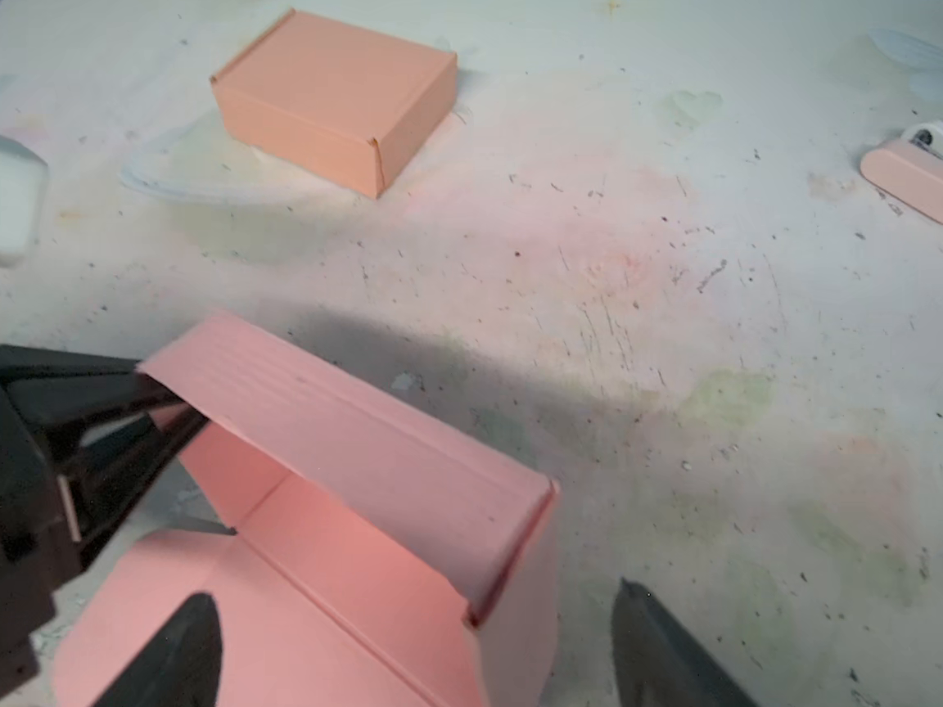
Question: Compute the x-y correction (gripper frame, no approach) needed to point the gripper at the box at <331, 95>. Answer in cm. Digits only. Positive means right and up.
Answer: -4.9, 3.2

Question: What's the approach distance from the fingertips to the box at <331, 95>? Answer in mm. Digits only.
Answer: 349

